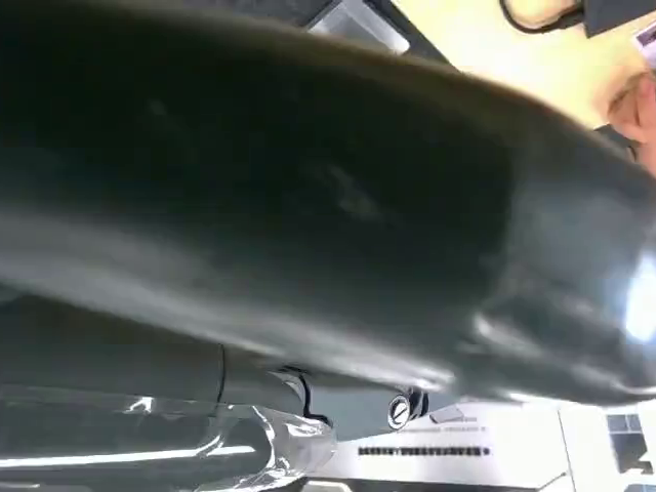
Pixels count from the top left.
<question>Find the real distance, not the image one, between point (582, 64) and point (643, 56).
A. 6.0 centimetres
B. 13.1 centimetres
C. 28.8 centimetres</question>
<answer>A</answer>
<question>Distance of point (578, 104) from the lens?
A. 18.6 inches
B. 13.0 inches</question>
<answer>A</answer>
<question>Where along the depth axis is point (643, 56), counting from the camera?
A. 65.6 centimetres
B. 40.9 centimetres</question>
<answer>B</answer>
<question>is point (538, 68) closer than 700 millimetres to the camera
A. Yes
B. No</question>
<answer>A</answer>
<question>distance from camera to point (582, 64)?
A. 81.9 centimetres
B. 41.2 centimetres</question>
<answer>B</answer>
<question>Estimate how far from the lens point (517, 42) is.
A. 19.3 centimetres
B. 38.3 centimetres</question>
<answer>B</answer>
